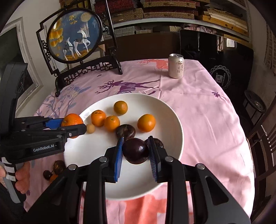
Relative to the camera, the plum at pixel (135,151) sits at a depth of 0.100 meters.
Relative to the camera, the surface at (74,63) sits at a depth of 0.436 meters.
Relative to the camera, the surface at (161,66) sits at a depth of 0.477 meters.
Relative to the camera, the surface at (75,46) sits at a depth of 0.386 meters.
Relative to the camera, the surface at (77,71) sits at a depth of 0.478 meters.
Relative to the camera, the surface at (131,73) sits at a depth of 0.470 meters.
